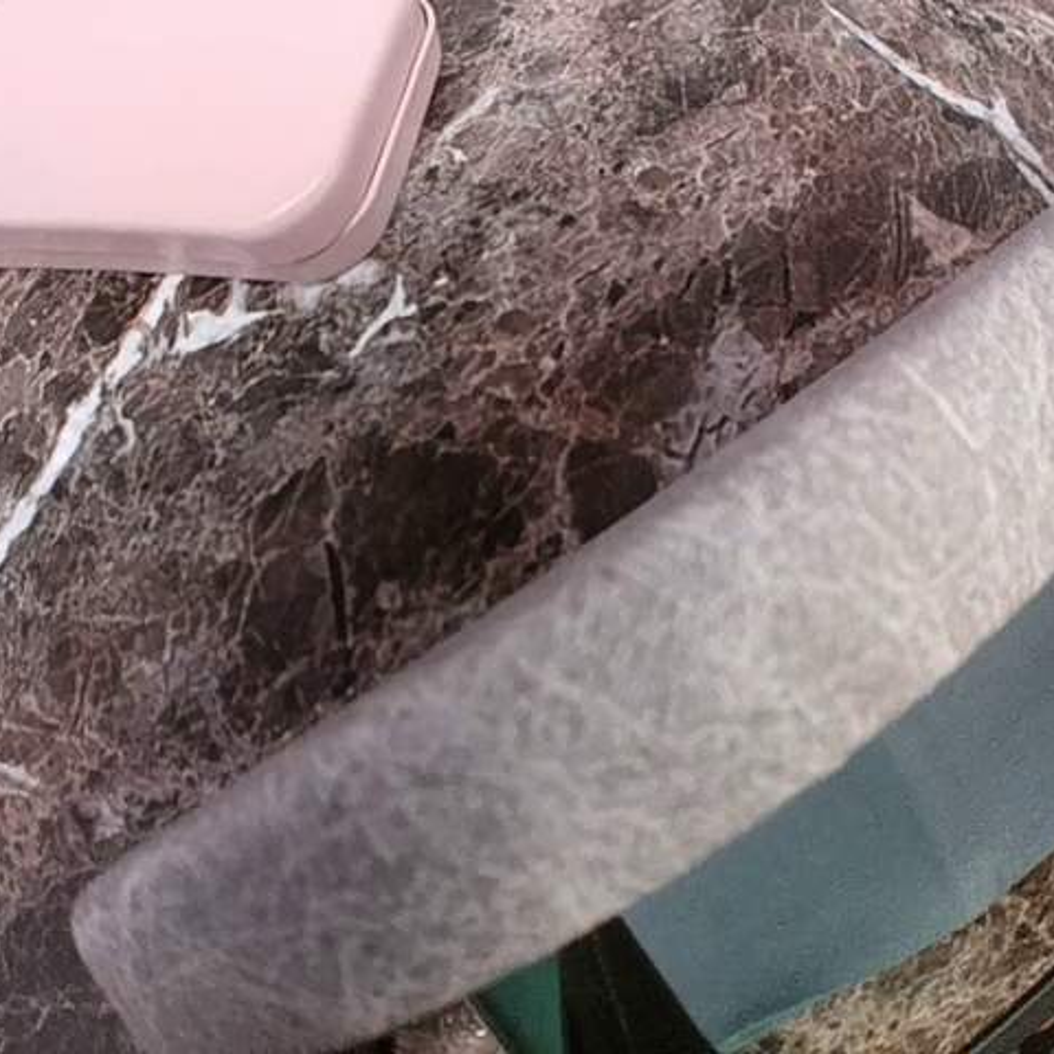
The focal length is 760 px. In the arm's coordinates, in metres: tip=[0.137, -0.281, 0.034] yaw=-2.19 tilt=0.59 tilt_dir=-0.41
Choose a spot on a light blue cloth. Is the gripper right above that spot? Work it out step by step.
Light blue cloth: pixel (896, 850)
Where the gripper would land: (498, 875)
Error right in the image ≈ 0.064 m
Error up in the image ≈ 0.003 m
Image right, in the arm's axes = (cos(yaw), sin(yaw)) = (cos(-2.19), sin(-2.19)) = (-0.580, -0.814)
Image up, in the arm's axes = (-sin(yaw), cos(yaw)) = (0.814, -0.580)
Move = error right × image right + error up × image up = 0.064 × (-0.580, -0.814) + 0.003 × (0.814, -0.580) = (-0.035, -0.054) m
Goal = tip + move = (0.137, -0.281) + (-0.035, -0.054) = (0.102, -0.335) m
Distance to move = √((-0.035)² + (-0.054)²) = 0.064 m
Lined up (within 0.02 m)? 0.064 ≥ 0.02, so no
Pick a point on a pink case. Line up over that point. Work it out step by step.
Pink case: pixel (198, 137)
Where the gripper would land: (498, 875)
Error right in the image ≈ -0.044 m
Error up in the image ≈ 0.124 m
Image right, in the arm's axes = (cos(yaw), sin(yaw)) = (cos(-2.19), sin(-2.19)) = (-0.580, -0.814)
Image up, in the arm's axes = (-sin(yaw), cos(yaw)) = (0.814, -0.580)
Move = error right × image right + error up × image up = -0.044 × (-0.580, -0.814) + 0.124 × (0.814, -0.580) = (0.126, -0.036) m
Goal = tip + move = (0.137, -0.281) + (0.126, -0.036) = (0.263, -0.317) m
Distance to move = √(0.126² + (-0.036)²) = 0.131 m
Already lined up (within 0.02 m)? 0.131 ≥ 0.02, so no
